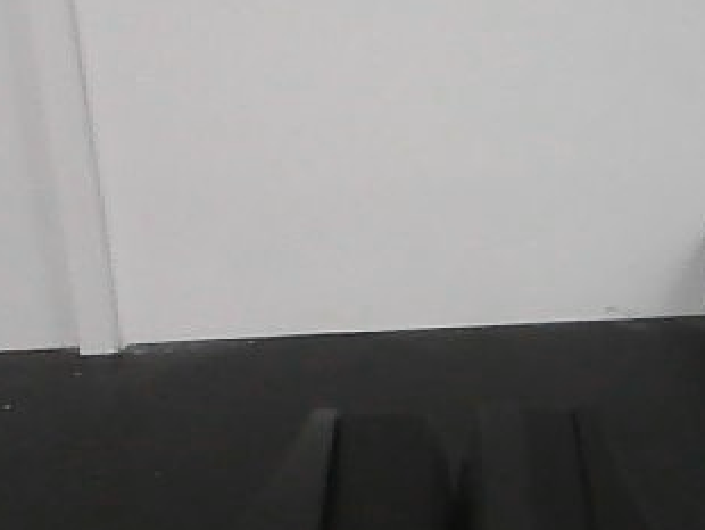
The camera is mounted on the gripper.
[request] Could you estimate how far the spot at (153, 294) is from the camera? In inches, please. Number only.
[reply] 31.0
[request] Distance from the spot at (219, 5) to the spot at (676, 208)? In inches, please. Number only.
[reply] 13.1
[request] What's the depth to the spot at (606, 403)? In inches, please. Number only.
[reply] 26.5
